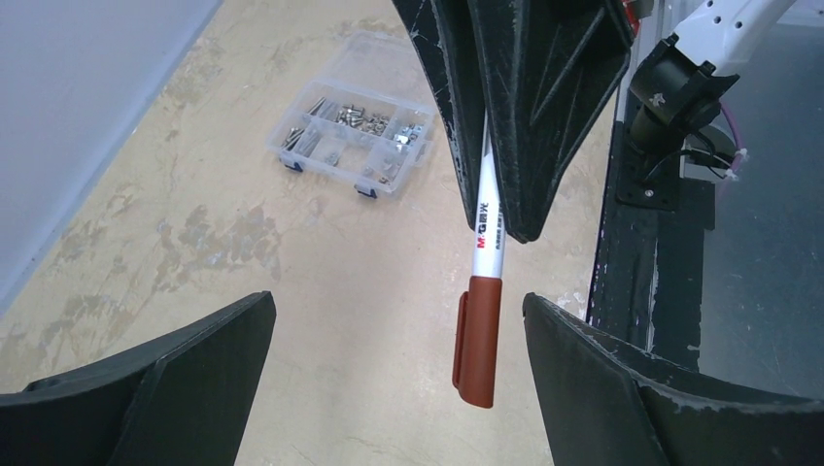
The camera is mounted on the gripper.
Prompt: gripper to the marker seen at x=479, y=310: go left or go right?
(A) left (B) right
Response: B

